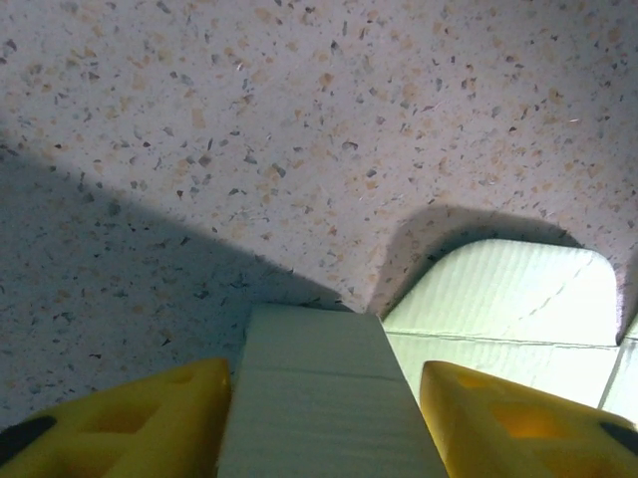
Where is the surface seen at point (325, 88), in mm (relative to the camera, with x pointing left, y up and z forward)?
(-2, 42, 108)

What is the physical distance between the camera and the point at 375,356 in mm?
100

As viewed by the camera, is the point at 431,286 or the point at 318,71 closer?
the point at 318,71

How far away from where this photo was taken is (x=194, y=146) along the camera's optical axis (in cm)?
10.8

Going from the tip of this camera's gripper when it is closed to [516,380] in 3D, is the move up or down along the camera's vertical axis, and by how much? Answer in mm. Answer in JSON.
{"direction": "down", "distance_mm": 20}

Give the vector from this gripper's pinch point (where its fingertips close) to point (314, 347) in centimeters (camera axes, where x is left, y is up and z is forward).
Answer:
(0.2, 0.6, 0.7)

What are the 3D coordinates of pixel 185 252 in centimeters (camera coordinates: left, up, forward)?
(4.0, -0.4, 11.5)

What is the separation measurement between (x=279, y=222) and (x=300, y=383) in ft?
0.16

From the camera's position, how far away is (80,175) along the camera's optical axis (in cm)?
10.5

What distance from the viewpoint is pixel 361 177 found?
0.384ft

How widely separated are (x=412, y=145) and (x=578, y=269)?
7.8 cm

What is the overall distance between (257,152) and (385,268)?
0.05 m

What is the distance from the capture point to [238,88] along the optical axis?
105 mm

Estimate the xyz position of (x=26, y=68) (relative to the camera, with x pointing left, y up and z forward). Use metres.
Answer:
(0.073, 0.043, 0.096)

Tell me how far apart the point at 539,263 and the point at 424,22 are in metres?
0.09

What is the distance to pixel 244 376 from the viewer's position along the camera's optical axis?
0.273 feet

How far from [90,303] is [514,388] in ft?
0.37

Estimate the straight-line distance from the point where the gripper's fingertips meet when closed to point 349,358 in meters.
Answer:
0.008

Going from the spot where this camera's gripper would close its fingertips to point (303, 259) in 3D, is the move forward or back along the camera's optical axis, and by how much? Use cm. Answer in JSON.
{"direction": "forward", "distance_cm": 2.8}

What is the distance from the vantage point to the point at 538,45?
0.11 metres

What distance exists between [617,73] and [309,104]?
0.319 feet

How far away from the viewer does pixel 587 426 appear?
60 mm

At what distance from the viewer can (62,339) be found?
117mm

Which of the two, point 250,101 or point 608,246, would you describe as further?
point 608,246
